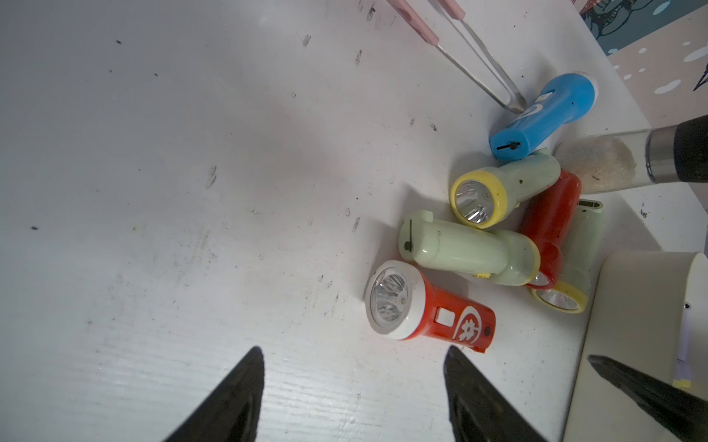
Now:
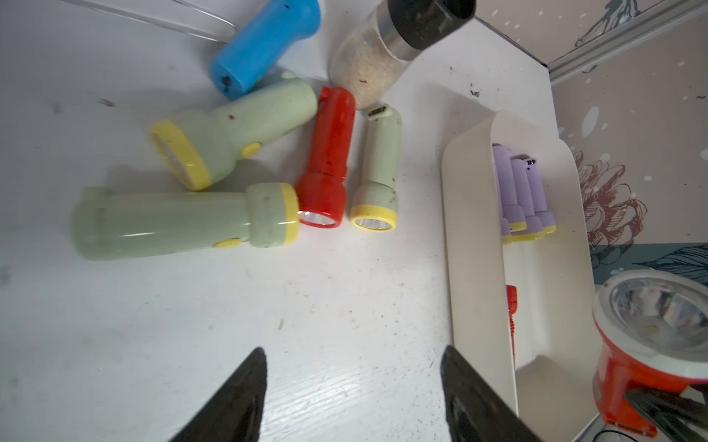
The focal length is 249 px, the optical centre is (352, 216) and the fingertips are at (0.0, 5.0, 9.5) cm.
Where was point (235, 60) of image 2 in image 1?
[534, 133]
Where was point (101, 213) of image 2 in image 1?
[439, 235]
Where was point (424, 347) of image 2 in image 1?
[540, 430]
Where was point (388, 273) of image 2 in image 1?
[536, 345]
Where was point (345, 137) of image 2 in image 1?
[566, 217]
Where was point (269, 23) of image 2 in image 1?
[558, 111]
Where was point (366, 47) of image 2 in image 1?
[613, 153]
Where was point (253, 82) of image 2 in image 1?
[530, 152]
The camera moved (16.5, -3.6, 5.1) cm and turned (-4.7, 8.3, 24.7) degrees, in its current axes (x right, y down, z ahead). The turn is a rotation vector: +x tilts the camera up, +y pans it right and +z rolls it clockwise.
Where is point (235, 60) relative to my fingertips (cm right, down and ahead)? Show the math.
Same point in image 1: (534, 133)
Lens distortion: small
Corrected for the turn = (534, 133) rotated by (4.7, -8.3, -24.7) degrees = (439, 58)
Shift in x = 439 − 235 = 204 px
Pixels from centre = 439 − 352 = 87 px
Depth = (focal length × move right − pixels from centre × move ahead) ÷ shift = (249 × 16.5 − 87 × 5.1) ÷ 204 = (4108.5 − 443.7) ÷ 204 = 3664.8 ÷ 204 = 18.0 cm
Right of the camera ≈ -8.5 cm
Down from the camera ≈ -10.6 cm
From the fingertips = (right, down, depth) − fingertips = (-8.5, -10.6, 18.0) − (0.0, 5.0, 9.5) = (-8.5, -15.6, 8.5) cm
Between the fingers? no
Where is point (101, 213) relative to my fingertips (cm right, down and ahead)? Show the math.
Same point in image 1: (439, 235)
Lens distortion: small
Corrected for the turn = (439, 235) rotated by (4.7, -8.3, -24.7) degrees = (397, 186)
Shift in x = 397 − 101 = 296 px
Pixels from centre = 397 − 352 = 45 px
Depth = (focal length × move right − pixels from centre × move ahead) ÷ shift = (249 × 16.5 − 45 × 5.1) ÷ 296 = (4108.5 − 229.5) ÷ 296 = 3879 ÷ 296 = 13.1 cm
Right of the camera = (x − centre x) × depth ÷ focal length = (101 − 352) × 13.1 ÷ 249 = -13.2 cm
Down from the camera = (y − centre y) × depth ÷ focal length = (213 − 216) × 13.1 ÷ 249 = -0.2 cm
From the fingertips = (right, down, depth) − fingertips = (-13.2, -0.2, 13.1) − (0.0, 5.0, 9.5) = (-13.2, -5.2, 3.6) cm
Between the fingers? no
